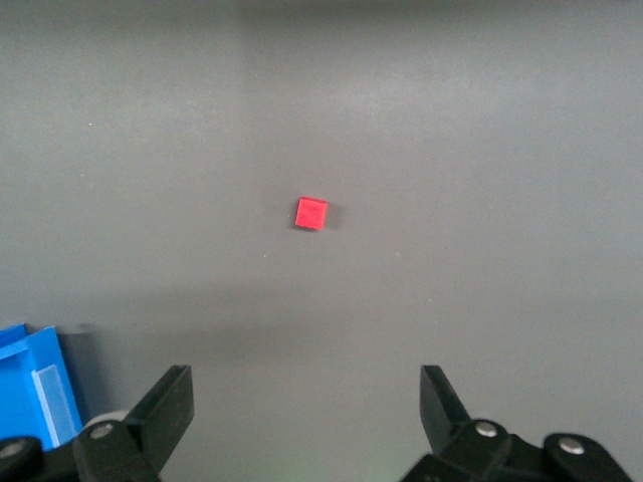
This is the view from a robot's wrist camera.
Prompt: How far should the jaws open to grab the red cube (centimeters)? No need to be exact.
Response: 4

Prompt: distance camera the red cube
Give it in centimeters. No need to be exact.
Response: 53

